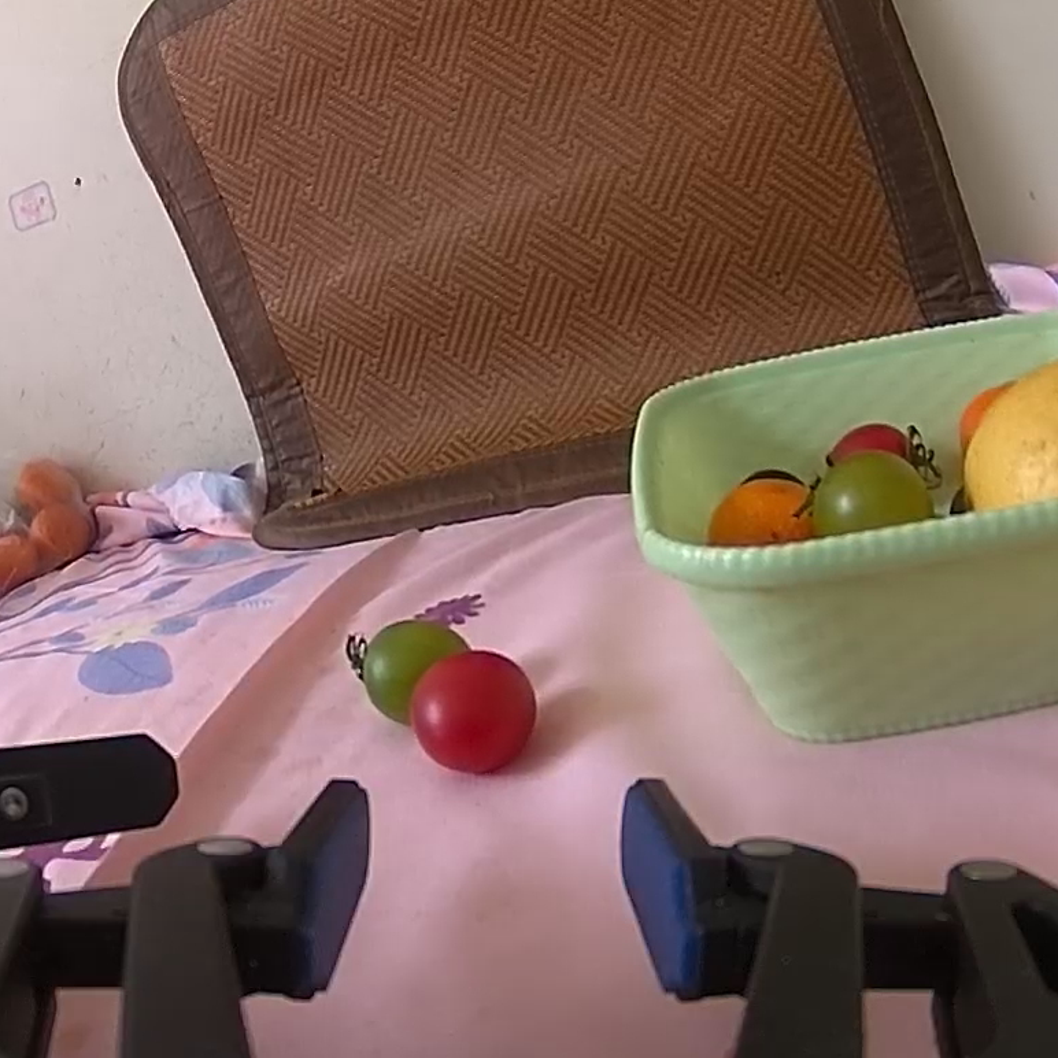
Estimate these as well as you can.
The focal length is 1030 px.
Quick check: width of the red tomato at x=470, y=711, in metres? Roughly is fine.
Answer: 0.03 m
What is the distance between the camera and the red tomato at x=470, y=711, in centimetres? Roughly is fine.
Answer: 24 cm
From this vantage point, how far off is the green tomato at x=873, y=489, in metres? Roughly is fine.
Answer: 0.21 m
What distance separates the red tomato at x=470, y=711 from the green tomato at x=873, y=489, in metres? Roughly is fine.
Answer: 0.10 m
